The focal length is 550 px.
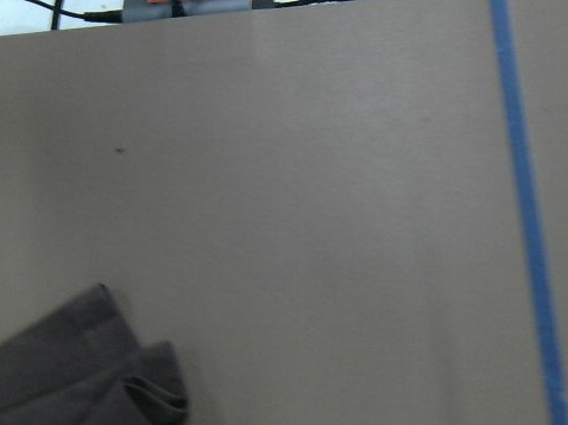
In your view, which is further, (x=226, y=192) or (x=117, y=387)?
(x=226, y=192)

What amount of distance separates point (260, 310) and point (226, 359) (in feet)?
0.098

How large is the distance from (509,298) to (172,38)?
23.4cm

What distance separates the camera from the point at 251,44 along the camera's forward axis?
320 millimetres

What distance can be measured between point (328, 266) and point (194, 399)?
9.5cm

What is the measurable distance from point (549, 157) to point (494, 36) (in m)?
0.078

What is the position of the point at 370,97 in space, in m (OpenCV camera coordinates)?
(0.048, -0.064, 0.309)

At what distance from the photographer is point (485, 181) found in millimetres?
294

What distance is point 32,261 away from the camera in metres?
0.289

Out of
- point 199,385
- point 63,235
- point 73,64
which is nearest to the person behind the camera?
point 199,385

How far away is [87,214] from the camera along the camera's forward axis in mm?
295

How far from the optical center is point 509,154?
0.978 ft

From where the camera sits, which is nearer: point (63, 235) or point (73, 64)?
point (63, 235)

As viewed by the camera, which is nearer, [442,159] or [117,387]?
[117,387]

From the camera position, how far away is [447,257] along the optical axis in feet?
0.932

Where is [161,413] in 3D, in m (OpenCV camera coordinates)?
(-0.060, 0.099, 0.266)

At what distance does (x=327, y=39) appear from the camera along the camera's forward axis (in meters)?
0.319

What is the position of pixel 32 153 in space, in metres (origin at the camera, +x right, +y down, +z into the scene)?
(-0.139, -0.032, 0.305)

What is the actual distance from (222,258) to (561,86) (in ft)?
0.687

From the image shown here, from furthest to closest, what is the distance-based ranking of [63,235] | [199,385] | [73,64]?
[73,64], [63,235], [199,385]

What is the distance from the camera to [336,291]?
0.281 metres

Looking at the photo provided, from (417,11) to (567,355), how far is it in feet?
0.672

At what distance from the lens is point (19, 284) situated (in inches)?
11.24
